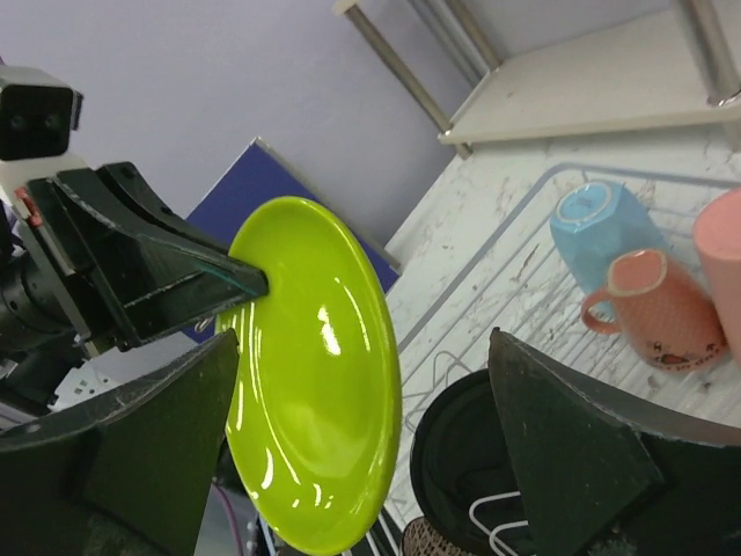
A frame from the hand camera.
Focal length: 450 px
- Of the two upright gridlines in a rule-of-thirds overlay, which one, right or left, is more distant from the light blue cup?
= left
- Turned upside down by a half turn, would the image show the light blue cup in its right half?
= no
